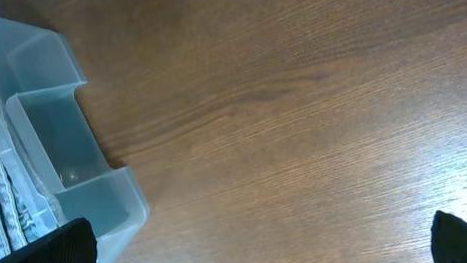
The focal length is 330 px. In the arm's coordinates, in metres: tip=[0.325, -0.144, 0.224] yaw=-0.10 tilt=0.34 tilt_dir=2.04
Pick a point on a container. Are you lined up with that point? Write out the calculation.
Container: at (6, 54)
Spot straight below the gripper: (295, 119)
Gap right in the picture ~ -0.320 m
Gap up in the picture ~ 0.063 m
Picture right, in the arm's axes = (cos(yaw), sin(yaw)) = (cos(-0.10), sin(-0.10)) = (0.995, -0.100)
Picture up, in the arm's axes = (-sin(yaw), cos(yaw)) = (0.100, 0.995)
Move = gap right * picture right + gap up * picture up = -0.320 * (0.995, -0.100) + 0.063 * (0.100, 0.995) = (-0.312, 0.095) m
Goal = tip + move = (0.325, -0.144) + (-0.312, 0.095) = (0.013, -0.049) m
Length of the move = sqrt((-0.312)**2 + 0.095**2) = 0.326 m
Lined up (within 0.02 m)? 0.326 >= 0.02, so no
